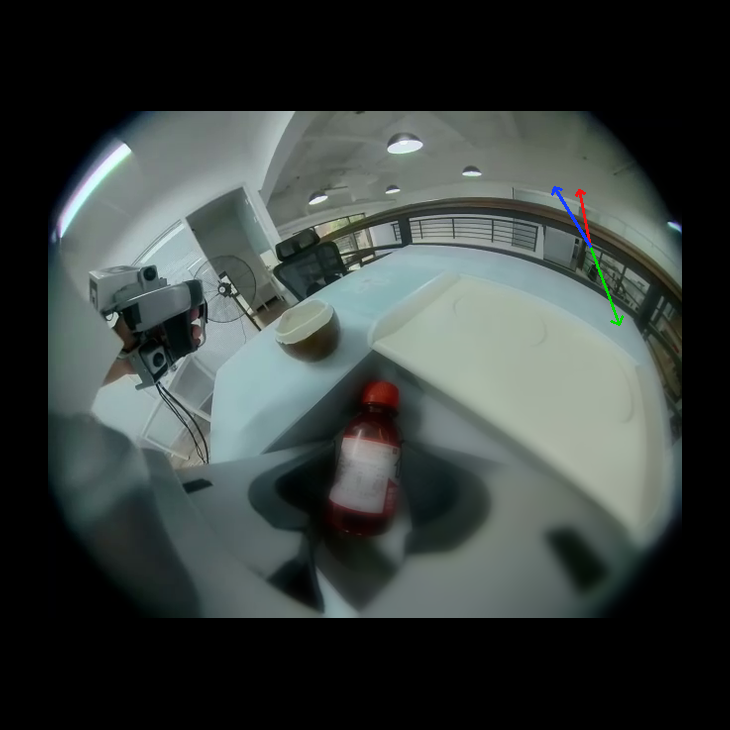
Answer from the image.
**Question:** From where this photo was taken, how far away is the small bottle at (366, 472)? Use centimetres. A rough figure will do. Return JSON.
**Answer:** {"result_cm": 8}

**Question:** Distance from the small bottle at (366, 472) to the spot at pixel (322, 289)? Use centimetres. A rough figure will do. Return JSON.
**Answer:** {"result_cm": 56}

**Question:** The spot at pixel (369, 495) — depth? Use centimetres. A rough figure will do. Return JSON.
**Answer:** {"result_cm": 7}

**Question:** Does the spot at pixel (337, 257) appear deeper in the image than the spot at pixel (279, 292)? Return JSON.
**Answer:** {"result": false}

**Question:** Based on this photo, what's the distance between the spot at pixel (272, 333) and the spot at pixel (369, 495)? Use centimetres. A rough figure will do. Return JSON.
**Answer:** {"result_cm": 44}

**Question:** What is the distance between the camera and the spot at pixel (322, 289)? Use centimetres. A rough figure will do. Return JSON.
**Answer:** {"result_cm": 49}

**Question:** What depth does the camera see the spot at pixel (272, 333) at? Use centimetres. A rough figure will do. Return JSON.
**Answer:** {"result_cm": 38}

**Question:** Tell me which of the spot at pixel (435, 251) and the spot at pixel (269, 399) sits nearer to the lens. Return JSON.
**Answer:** {"result": "spot at pixel (269, 399)"}

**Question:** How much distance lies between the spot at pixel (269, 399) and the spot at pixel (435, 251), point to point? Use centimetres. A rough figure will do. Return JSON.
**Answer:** {"result_cm": 75}

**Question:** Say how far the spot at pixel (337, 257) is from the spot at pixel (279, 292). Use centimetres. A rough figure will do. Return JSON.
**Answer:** {"result_cm": 347}

